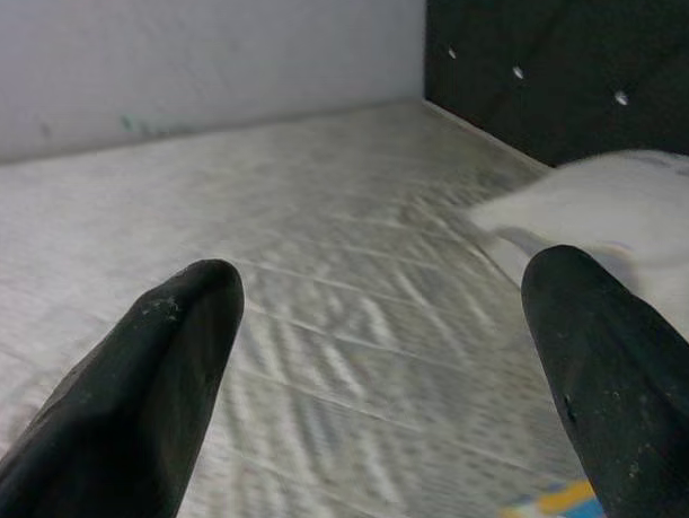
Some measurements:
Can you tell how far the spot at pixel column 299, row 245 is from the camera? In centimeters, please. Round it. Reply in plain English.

Along the camera's viewing axis, the spot at pixel column 299, row 245 is 76 cm out.

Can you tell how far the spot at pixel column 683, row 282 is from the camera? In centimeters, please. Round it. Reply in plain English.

Along the camera's viewing axis, the spot at pixel column 683, row 282 is 44 cm out.

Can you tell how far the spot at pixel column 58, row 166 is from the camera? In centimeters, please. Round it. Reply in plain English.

Along the camera's viewing axis, the spot at pixel column 58, row 166 is 107 cm out.

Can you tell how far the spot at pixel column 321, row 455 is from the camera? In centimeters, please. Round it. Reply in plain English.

Along the camera's viewing axis, the spot at pixel column 321, row 455 is 45 cm out.

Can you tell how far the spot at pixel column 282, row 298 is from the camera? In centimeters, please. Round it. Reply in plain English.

Along the camera's viewing axis, the spot at pixel column 282, row 298 is 65 cm out.

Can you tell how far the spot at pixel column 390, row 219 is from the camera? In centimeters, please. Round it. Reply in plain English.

Along the camera's viewing axis, the spot at pixel column 390, row 219 is 81 cm out.

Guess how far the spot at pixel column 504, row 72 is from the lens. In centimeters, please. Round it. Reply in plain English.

As far as I can tell, the spot at pixel column 504, row 72 is 99 cm from the camera.

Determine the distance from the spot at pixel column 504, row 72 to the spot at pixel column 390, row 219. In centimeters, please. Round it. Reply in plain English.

Going straight from the spot at pixel column 504, row 72 to the spot at pixel column 390, row 219 covers 47 cm.

